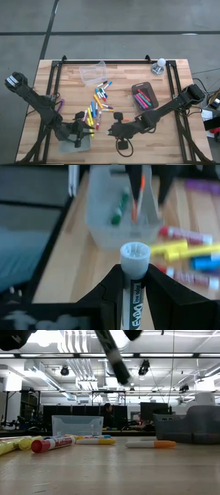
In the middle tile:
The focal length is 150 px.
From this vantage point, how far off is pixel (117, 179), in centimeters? about 37.5 centimeters
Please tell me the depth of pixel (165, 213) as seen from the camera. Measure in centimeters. about 36.6 centimeters
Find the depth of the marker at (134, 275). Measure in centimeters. about 8.9 centimeters
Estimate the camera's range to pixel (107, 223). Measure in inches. about 13.9 inches
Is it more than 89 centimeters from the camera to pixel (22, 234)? no
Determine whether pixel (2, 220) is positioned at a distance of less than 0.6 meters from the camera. no
